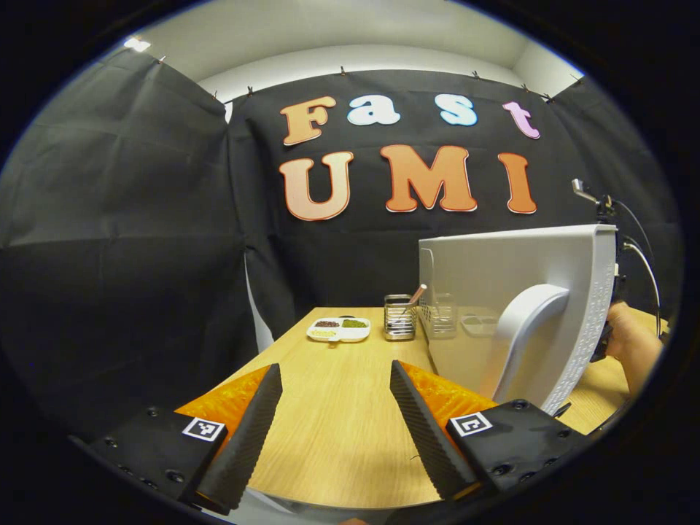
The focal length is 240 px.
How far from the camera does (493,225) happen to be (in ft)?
2.62

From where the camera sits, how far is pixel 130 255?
0.41 meters

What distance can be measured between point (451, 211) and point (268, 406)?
91.5 centimetres

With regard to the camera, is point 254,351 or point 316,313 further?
point 254,351

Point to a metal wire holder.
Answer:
[399,317]

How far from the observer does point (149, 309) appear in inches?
17.90

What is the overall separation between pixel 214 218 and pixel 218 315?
1.399 feet

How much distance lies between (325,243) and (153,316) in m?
0.69

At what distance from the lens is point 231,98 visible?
91.0 centimetres

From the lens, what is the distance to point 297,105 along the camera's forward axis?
88.4 cm

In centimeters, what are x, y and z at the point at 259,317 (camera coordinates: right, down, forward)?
(-42.6, 30.0, 102.5)

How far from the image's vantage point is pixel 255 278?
3.242ft

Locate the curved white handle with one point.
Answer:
(525, 328)

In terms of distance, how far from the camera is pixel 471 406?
0.255ft

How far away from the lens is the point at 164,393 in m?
0.42

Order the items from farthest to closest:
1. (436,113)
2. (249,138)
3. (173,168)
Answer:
(249,138) → (436,113) → (173,168)

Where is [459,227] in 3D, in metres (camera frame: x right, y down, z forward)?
(0.428, -0.156, 0.834)

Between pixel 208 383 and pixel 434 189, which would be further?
pixel 434 189

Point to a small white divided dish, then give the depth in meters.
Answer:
(339,329), 0.584 meters

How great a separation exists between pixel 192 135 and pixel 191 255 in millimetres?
586
